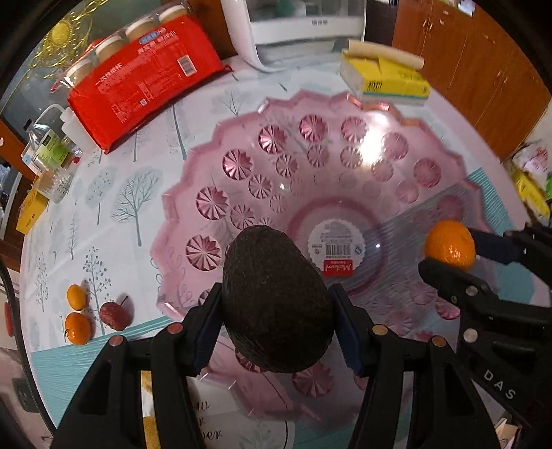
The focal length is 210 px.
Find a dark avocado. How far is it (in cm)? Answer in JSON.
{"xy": [278, 315], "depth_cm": 8.1}
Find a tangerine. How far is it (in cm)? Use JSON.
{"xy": [449, 242], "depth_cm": 9.8}
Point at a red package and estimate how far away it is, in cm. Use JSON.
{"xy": [150, 81], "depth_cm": 24.8}
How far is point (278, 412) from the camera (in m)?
0.09
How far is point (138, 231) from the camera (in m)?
0.22
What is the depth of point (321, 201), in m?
0.21
